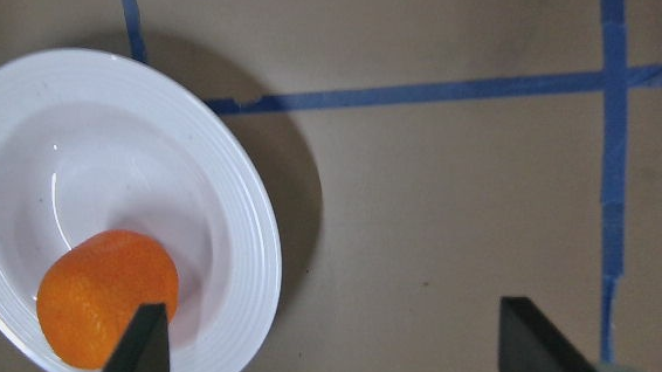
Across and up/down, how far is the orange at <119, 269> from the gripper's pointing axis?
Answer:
10.4cm to the left, then 3.9cm down
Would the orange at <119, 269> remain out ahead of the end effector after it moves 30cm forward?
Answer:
no
